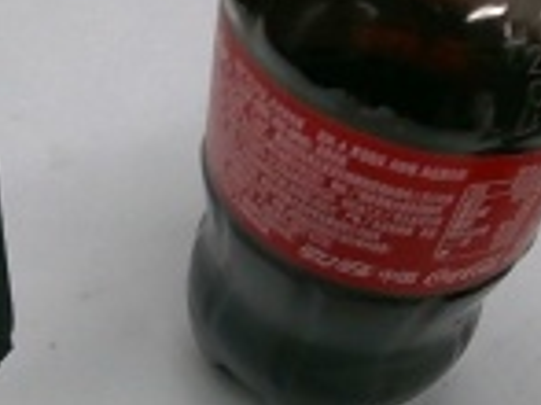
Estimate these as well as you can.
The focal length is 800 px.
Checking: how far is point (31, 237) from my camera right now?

Relative to the camera, point (31, 237) sits at a depth of 7.9 in.

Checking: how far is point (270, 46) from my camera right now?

Relative to the camera, point (270, 46) sits at a depth of 4.2 in.

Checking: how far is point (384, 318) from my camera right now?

Relative to the camera, point (384, 318) sits at a depth of 5.1 in.

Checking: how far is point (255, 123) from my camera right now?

Relative to the camera, point (255, 123) sits at a depth of 4.5 in.

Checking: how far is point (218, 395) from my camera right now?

Relative to the camera, point (218, 395) sits at a depth of 7.1 in.

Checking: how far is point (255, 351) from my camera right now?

Relative to the camera, point (255, 351) sits at a depth of 5.9 in.

